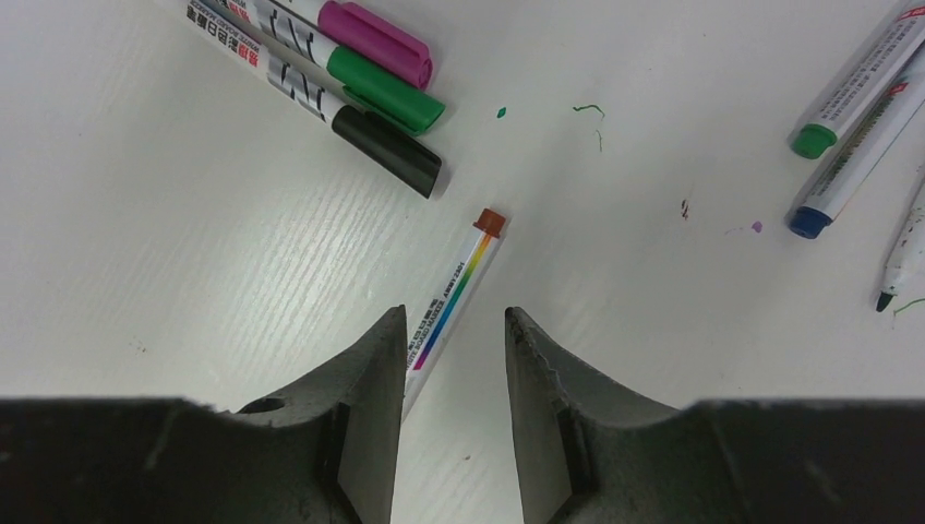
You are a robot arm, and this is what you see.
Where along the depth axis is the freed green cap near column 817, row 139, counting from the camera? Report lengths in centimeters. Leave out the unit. 15.5
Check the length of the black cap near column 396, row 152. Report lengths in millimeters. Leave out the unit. 40
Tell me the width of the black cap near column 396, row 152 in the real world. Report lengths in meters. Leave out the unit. 0.013
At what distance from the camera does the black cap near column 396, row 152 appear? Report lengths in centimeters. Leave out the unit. 16.0
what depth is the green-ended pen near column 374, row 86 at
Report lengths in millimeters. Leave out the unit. 158
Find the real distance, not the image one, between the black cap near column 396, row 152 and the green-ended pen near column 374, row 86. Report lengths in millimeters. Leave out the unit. 23
